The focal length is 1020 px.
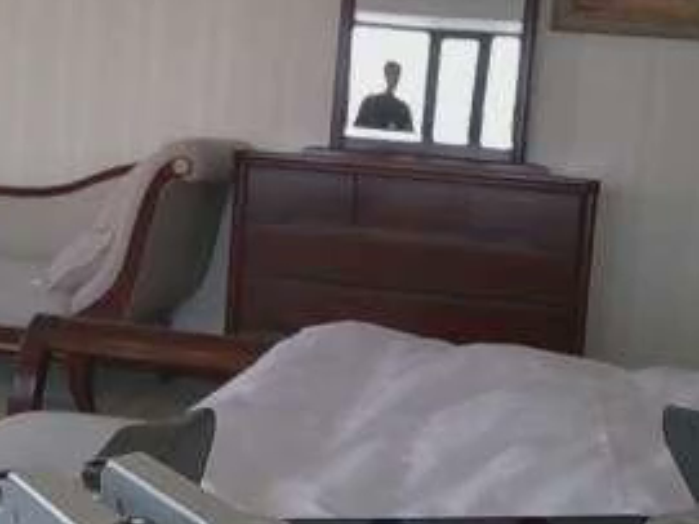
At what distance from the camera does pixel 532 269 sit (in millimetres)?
3125

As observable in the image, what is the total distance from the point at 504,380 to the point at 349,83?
230.1 cm

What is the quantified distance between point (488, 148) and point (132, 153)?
1308 mm

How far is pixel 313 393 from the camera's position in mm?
1315

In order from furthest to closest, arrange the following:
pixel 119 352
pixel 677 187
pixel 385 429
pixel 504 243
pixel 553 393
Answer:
pixel 677 187 > pixel 504 243 > pixel 119 352 > pixel 553 393 > pixel 385 429

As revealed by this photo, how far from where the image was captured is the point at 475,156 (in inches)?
139.57

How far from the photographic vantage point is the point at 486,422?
1223 millimetres

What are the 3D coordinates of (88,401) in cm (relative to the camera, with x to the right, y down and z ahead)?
(-79.3, 42.2, 316.3)

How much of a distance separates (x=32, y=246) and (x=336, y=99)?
4.038 ft

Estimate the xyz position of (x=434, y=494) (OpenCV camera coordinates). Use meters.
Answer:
(0.083, 0.225, 1.003)

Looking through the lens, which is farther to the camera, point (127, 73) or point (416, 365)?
point (127, 73)

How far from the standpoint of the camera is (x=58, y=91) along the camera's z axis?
3.794 meters

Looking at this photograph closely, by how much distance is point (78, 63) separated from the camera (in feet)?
12.370

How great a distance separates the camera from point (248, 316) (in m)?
3.271

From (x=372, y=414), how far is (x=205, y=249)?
2313 mm

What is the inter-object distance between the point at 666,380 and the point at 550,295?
5.118 feet

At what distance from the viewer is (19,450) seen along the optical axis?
153.7cm

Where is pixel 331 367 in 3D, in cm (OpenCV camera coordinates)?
(-2.4, 14.6, 143.5)

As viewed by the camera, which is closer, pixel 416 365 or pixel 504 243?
pixel 416 365

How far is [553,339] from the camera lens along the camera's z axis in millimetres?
3134

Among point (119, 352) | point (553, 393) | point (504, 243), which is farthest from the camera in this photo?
point (504, 243)

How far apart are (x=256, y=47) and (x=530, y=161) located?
1.065 meters

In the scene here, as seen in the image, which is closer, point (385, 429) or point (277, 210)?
point (385, 429)
